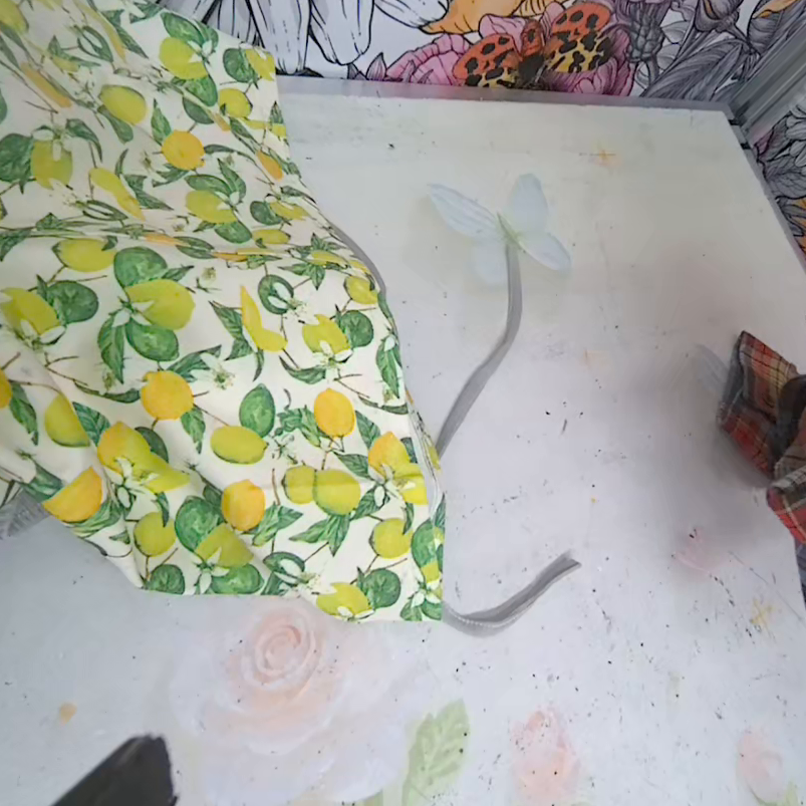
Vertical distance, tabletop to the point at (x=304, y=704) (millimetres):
0
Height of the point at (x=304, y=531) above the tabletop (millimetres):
40
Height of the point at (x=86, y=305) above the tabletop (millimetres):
64
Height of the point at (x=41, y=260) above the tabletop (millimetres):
77
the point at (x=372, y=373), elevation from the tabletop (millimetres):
42
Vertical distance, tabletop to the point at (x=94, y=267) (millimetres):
76
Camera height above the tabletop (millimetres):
356
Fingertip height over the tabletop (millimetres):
260
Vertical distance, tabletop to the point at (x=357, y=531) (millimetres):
40
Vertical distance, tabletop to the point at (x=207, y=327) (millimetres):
64
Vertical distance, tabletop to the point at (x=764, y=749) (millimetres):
0
